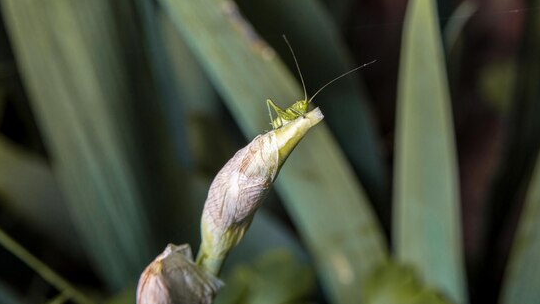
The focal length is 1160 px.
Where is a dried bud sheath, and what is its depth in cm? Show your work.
Position in the image: (245, 188)
Opposite edges: (197, 262), (315, 108)
Apparent size = √((315 - 197)² + (262 - 108)²) = 194 px
Real size ≈ 5.6 cm
Depth = focal length × real size / apparent size = 1160 × 5.6 / 194 = 33.5 cm
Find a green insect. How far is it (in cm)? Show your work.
Position in the image: (299, 104)
Opposite edges: (271, 121), (376, 60)
Apparent size = √((376 - 271)² + (121 - 60)²) = 121 px
Real size ≈ 3.8 cm
Depth = focal length × real size / apparent size = 1160 × 3.8 / 121 = 36.4 cm
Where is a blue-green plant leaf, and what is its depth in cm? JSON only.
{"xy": [426, 153], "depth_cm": 53.2}
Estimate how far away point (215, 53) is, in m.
0.474
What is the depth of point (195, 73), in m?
0.643
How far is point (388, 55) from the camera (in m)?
0.622
